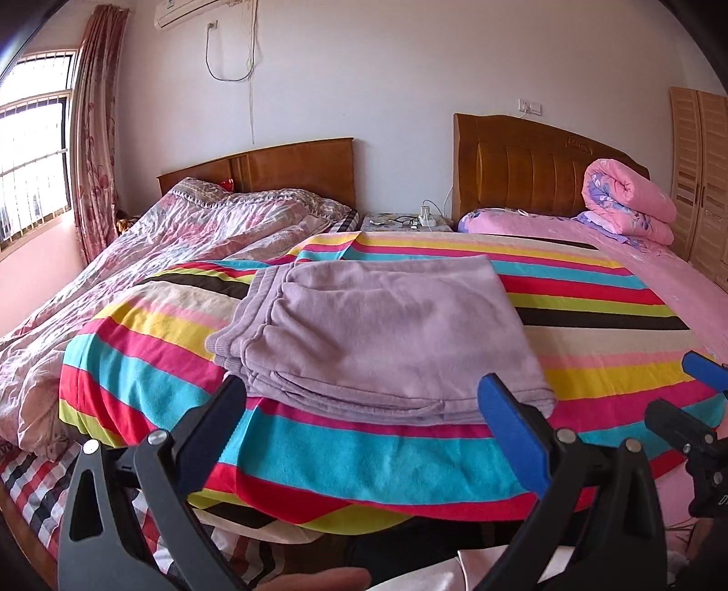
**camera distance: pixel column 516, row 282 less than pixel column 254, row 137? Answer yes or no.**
yes

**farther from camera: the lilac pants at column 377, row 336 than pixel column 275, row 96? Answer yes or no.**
no

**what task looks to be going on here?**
folding clothes

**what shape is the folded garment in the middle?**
It's roughly rectangular.

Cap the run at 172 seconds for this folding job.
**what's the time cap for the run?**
The run is capped at 172 seconds.

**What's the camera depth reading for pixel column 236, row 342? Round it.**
about 24 cm

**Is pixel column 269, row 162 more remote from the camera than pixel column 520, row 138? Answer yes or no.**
yes

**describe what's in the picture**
A bedroom with two wooden-headboard beds, and in front a folded lilac garment on a multicolored striped cloth with gripper jaws at the bottom edge.

